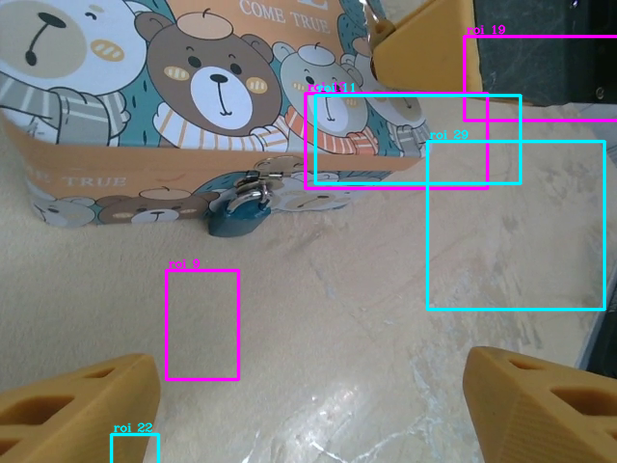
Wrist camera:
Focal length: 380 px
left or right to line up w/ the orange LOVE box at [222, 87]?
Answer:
left
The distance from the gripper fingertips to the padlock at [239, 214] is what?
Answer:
about 9.8cm
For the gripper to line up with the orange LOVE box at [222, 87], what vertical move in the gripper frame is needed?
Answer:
5.9cm up
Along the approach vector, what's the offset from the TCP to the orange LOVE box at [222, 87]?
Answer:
about 7.4cm
